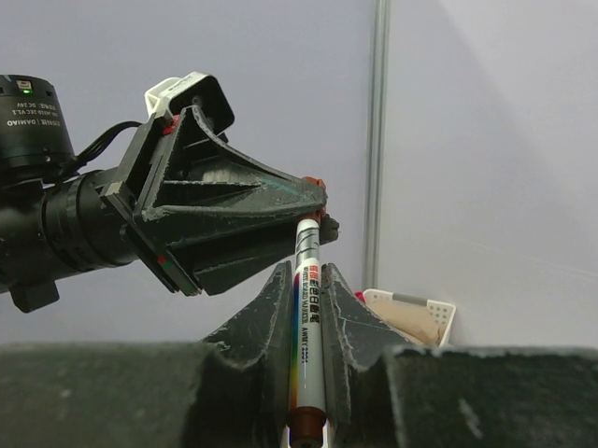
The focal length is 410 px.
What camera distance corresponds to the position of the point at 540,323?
0.709 meters

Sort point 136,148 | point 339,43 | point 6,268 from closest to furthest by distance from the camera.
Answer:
point 136,148 < point 6,268 < point 339,43

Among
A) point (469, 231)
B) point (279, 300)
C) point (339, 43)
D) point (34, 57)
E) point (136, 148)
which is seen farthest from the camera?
point (339, 43)

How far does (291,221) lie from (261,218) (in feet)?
0.052

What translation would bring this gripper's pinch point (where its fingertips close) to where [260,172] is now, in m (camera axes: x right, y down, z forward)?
(-0.023, -0.044, 0.058)

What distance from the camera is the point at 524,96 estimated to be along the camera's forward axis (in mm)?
688

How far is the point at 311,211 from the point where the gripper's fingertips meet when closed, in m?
0.040

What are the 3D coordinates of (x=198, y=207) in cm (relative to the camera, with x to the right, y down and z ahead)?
(-4.5, -0.7, 18.3)

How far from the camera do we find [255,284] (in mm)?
885

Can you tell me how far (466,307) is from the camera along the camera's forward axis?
0.835 meters

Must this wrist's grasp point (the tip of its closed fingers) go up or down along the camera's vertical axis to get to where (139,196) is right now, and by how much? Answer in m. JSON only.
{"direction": "up", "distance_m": 0.031}

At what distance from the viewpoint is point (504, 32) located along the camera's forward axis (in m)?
0.702

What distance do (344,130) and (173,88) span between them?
0.689 m

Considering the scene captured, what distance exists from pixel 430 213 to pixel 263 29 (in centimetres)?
51.4

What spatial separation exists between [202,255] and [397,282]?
2.789ft

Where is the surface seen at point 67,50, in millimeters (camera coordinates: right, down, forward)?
(-350, -263, 620)

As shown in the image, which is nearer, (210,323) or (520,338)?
(520,338)

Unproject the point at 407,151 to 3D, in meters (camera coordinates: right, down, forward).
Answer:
(0.249, -0.165, 0.914)

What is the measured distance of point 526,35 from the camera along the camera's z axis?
26.47 inches

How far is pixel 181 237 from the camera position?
0.618ft

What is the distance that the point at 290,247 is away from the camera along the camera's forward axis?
198 mm

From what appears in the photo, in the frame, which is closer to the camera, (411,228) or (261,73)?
(261,73)

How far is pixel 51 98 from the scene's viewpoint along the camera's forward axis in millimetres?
254

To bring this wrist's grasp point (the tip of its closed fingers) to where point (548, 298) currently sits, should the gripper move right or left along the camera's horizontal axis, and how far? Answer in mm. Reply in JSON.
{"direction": "right", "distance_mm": 437}

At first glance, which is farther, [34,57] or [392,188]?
[392,188]

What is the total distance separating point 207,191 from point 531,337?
744 millimetres

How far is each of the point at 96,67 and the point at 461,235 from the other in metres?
0.733
